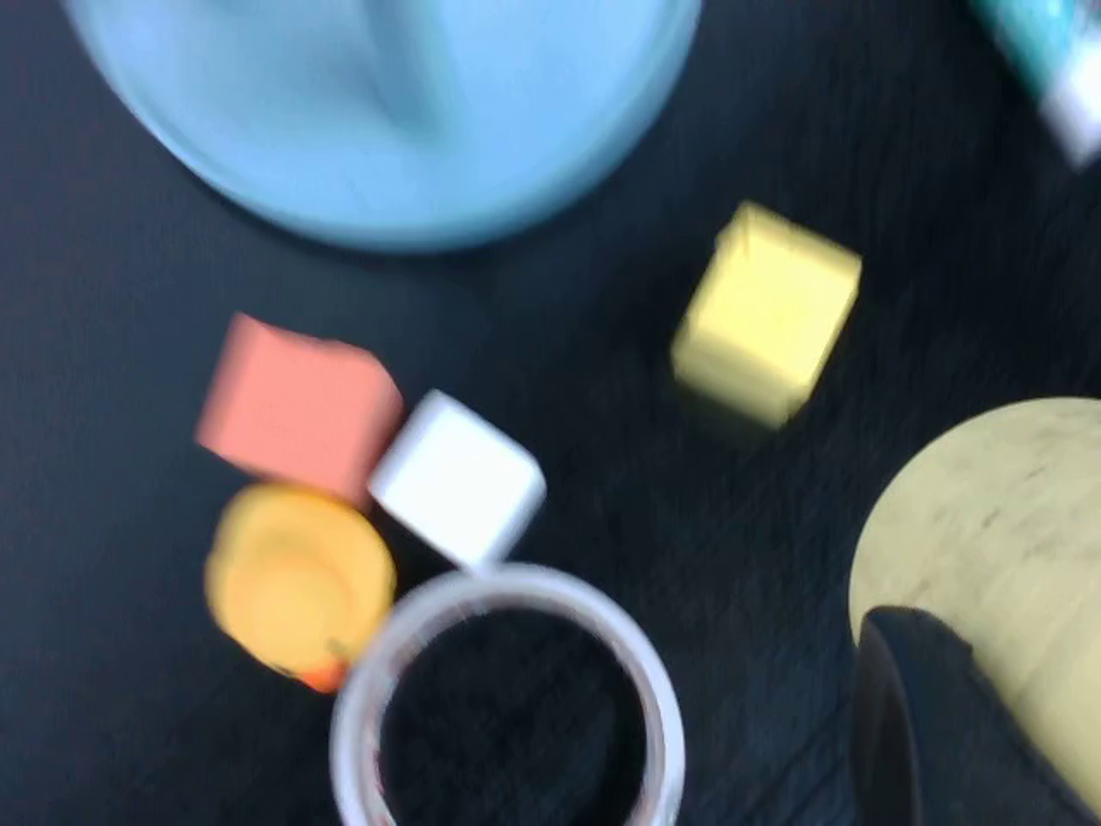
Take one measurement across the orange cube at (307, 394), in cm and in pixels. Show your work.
Real size ≈ 4.0 cm
Endpoints: (283, 477), (324, 342)
Apparent size = √((324 − 283)² + (477 − 342)²) = 141 px
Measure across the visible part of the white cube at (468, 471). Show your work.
Real size ≈ 3.8 cm
Endpoints: (421, 539), (498, 429)
Apparent size = √((498 − 421)² + (539 − 429)²) = 134 px
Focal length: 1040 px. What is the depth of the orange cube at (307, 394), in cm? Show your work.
Distance from the camera = focal length × real size ÷ apparent size = 1040 × 4.0 ÷ 141 = 29.5 cm
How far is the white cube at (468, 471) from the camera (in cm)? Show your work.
Distance from the camera = focal length × real size ÷ apparent size = 1040 × 3.8 ÷ 134 = 29.5 cm
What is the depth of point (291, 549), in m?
0.282
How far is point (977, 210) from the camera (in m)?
0.333
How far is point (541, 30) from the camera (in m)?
0.338
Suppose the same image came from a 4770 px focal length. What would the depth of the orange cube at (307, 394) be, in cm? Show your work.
Distance from the camera = focal length × real size ÷ apparent size = 4770 × 4.0 ÷ 141 = 135.3 cm
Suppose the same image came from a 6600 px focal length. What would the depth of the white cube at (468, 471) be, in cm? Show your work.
Distance from the camera = focal length × real size ÷ apparent size = 6600 × 3.8 ÷ 134 = 187.2 cm
